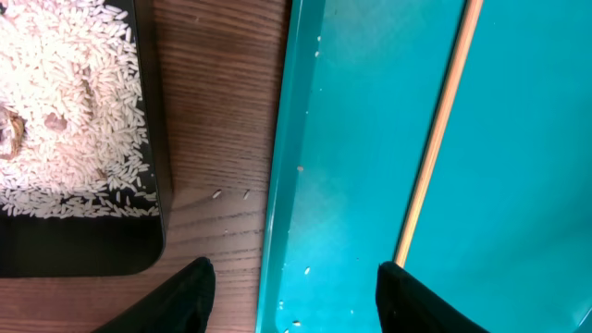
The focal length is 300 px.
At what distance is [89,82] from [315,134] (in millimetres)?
120

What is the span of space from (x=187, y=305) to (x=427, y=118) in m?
0.16

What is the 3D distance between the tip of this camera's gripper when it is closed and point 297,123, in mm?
95

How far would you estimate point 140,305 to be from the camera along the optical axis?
63 mm

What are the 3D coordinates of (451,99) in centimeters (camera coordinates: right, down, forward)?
(9.0, -3.9, 17.3)

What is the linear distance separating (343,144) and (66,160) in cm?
15.5

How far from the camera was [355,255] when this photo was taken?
0.21 metres

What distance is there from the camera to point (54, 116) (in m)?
0.15

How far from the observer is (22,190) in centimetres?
17.0

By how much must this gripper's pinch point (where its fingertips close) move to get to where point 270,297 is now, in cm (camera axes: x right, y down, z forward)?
(-1.8, 6.1, 12.3)

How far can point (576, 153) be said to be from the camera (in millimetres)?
194

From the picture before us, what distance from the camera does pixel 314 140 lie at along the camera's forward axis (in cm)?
17.5

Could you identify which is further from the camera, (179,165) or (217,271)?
(217,271)

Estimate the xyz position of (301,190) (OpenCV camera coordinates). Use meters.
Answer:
(0.003, 0.014, 0.188)

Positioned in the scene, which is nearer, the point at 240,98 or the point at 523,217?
the point at 240,98

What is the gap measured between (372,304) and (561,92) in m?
0.19

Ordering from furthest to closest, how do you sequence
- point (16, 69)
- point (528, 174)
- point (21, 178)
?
point (528, 174) > point (21, 178) > point (16, 69)

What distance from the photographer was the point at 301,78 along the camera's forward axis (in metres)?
0.16

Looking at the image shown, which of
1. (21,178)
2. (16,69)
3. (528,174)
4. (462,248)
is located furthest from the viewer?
(462,248)

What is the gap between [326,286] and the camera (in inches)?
8.71

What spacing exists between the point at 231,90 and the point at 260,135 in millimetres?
30

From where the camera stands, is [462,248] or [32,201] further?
[462,248]

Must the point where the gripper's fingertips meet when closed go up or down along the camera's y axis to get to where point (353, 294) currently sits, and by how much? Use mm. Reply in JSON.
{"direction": "down", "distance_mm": 63}

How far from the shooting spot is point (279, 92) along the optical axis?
6.48 inches

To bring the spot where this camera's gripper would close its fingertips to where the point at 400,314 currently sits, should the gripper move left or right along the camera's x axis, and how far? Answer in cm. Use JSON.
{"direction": "right", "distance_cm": 2.7}

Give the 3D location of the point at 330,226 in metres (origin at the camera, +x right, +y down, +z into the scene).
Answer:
(0.023, 0.039, 0.200)

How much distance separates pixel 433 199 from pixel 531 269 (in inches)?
4.54
